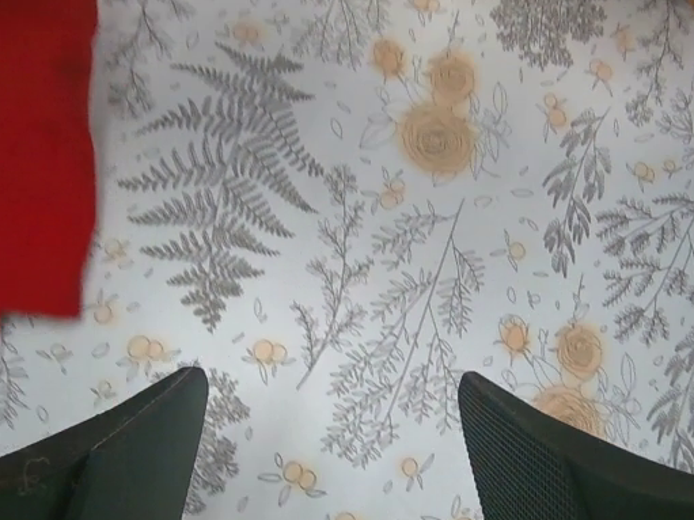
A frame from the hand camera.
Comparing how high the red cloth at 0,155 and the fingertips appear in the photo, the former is higher.
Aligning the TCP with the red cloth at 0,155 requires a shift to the left.
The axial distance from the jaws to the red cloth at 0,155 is 14 cm.
